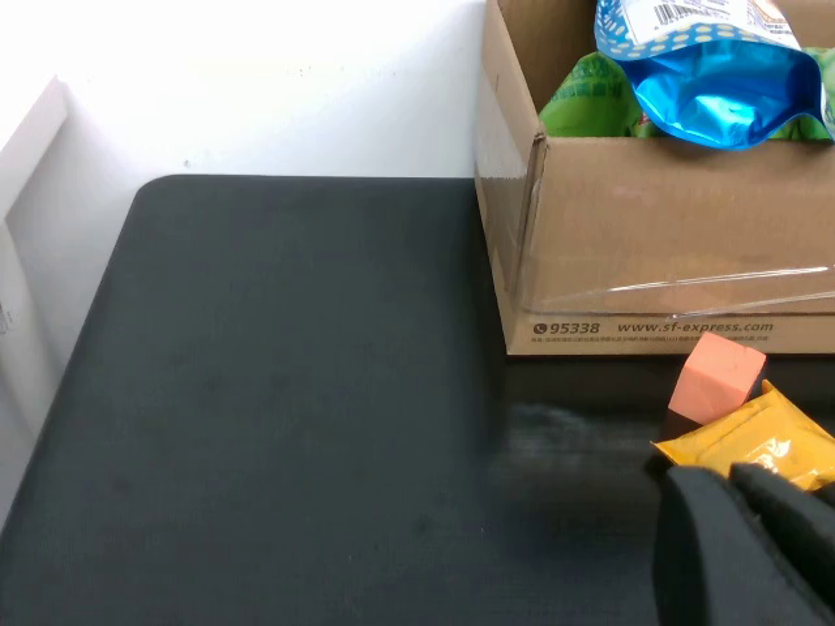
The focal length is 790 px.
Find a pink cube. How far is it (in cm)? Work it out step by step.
Position in the image: (720, 372)
Opposite edges: (699, 421), (734, 343)
Size in pixels = sqrt((734 - 699)^2 + (421 - 343)^2) = 85 px
Real size ≈ 4.9 cm
Depth = focal length * real size / size in pixels = 790 * 4.9 / 85 = 45.5 cm
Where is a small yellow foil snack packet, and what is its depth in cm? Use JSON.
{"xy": [770, 433], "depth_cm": 40.8}
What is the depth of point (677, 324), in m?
0.477
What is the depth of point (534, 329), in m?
0.475
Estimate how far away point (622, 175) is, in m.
0.398
